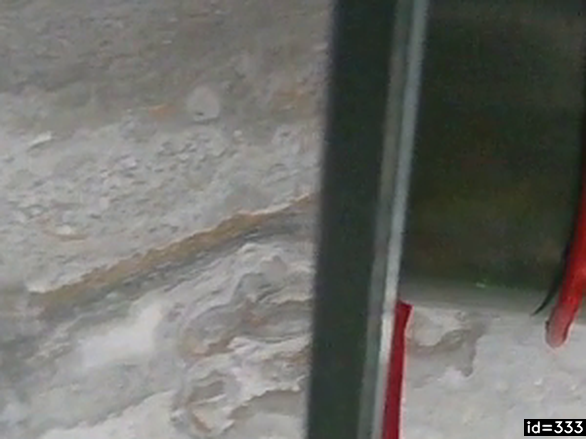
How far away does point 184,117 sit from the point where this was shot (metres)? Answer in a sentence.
The range from the camera to point 184,117 is 0.237 m.
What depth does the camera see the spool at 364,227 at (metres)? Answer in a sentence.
Looking through the camera, the spool at 364,227 is about 0.048 m away.
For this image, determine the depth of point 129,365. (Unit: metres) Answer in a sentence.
The distance from the camera to point 129,365 is 0.256 m.
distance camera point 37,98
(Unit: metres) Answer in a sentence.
Point 37,98 is at a depth of 0.243 m.
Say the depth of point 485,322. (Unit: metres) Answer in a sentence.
Point 485,322 is at a depth of 0.234 m.
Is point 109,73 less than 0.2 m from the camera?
nope
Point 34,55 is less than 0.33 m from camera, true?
yep
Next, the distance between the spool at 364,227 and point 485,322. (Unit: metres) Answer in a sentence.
From the spool at 364,227 to point 485,322 it is 0.197 m.
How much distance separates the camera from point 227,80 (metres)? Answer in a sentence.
The camera is separated from point 227,80 by 0.233 m.
